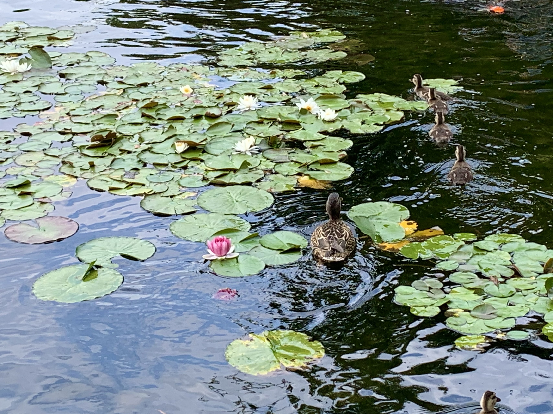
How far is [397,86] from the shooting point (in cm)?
952

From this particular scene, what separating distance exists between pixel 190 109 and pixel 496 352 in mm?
5441

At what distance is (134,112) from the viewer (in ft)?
28.1

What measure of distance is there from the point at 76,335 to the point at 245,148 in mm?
3273

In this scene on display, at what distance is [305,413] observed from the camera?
4.16m

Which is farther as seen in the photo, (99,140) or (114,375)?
(99,140)

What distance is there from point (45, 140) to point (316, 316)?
15.1 ft

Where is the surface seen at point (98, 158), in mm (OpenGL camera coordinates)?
(-2062, 561, -7539)

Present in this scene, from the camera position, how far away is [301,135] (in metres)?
7.98

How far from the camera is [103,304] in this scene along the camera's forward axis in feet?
17.4

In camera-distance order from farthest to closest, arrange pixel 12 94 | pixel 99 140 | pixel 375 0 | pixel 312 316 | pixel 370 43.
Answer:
1. pixel 375 0
2. pixel 370 43
3. pixel 12 94
4. pixel 99 140
5. pixel 312 316

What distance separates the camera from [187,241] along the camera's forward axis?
6084 mm

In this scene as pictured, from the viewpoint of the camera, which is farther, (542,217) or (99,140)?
(99,140)

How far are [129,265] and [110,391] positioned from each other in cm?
153

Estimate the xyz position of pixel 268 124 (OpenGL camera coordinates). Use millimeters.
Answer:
(-106, 1052, -8261)

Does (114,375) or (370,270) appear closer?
(114,375)

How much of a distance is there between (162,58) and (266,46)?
5.89ft

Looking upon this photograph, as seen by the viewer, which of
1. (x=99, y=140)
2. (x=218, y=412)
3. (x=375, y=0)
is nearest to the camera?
(x=218, y=412)

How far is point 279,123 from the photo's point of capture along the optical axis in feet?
27.2

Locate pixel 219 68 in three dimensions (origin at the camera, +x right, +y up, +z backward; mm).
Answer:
(-901, 2210, -10337)

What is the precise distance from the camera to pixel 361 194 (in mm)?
6799

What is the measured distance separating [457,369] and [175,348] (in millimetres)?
2022

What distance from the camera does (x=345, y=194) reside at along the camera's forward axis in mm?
6815
